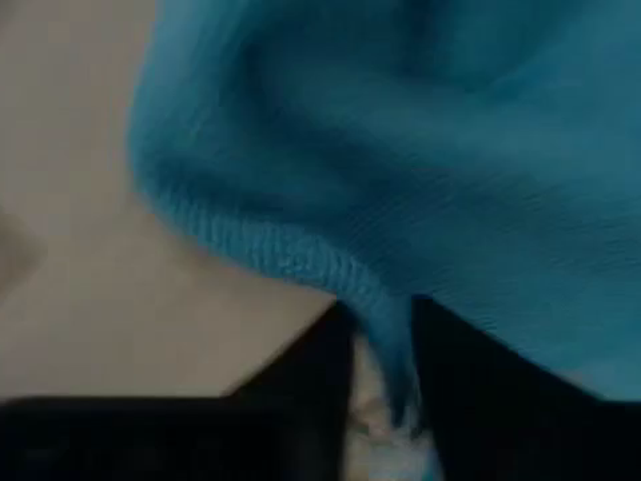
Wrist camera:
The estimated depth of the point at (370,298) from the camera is 104 millimetres.
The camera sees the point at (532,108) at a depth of 92 millimetres.
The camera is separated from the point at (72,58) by 94 millimetres.
